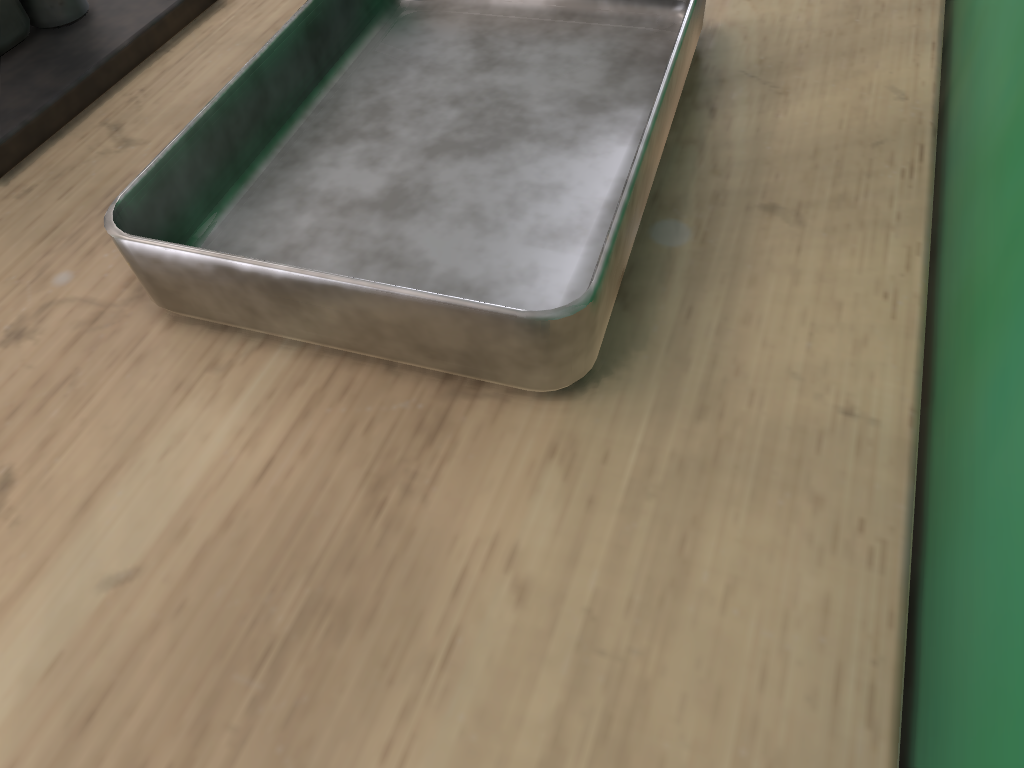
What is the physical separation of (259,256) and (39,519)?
10.4cm

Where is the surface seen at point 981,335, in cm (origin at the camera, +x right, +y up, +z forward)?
(11.3, 1.2, 17.6)

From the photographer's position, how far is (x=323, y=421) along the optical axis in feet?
0.687

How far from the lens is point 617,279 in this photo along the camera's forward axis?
0.712 ft

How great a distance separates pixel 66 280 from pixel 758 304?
230 millimetres

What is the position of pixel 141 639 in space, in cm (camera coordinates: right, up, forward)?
(-8.8, -6.0, 17.4)

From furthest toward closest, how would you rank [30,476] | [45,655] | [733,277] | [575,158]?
[575,158] → [733,277] → [30,476] → [45,655]

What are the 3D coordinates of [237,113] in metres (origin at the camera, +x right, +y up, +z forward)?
(-0.098, 0.097, 0.263)

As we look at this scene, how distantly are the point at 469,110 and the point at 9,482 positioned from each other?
20.5 centimetres

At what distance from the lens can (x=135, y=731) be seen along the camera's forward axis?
16.1cm

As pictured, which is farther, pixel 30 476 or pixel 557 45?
pixel 557 45

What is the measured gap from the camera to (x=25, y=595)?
0.599 ft

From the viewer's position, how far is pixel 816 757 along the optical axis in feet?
0.492

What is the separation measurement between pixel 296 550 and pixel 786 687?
0.390 ft

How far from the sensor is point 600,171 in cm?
26.6

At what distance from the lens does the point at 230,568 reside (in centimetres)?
18.4

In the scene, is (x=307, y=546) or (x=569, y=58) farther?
(x=569, y=58)

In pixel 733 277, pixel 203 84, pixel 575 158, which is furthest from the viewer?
pixel 203 84

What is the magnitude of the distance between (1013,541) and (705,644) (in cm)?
6.5

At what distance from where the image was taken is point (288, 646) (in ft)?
0.560

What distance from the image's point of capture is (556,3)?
33.8 centimetres

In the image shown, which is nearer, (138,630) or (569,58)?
(138,630)

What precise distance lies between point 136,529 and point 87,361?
0.068 meters
